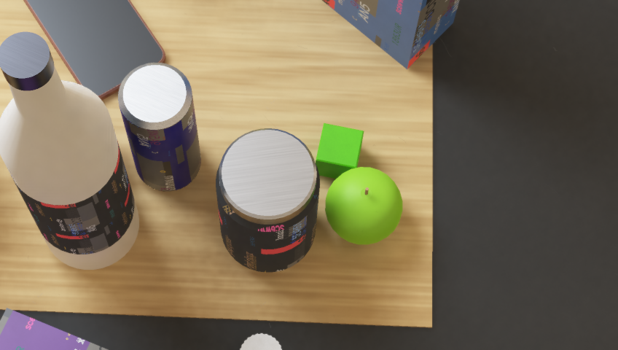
Depth to the can located at 160,125, please. Give it in cm. Tell me briefly. Measured from the camera, the can located at 160,125 is 92.0 cm away.
Is the bottle located at 65,159 less than 200 cm from the camera? (Y/N) Y
Find the distance between the jar located at 267,200 and the camera. Give it in cm. Tell me briefly. The jar located at 267,200 sits 90.9 cm from the camera.
Camera distance of the block located at 338,150, in cm? Tell me briefly. Along the camera's viewing axis, the block located at 338,150 is 102.4 cm out.
Where along the depth axis is the spot at 398,248, counting from the camera, in cm? Tell me briefly. The spot at 398,248 sits 103.1 cm from the camera.
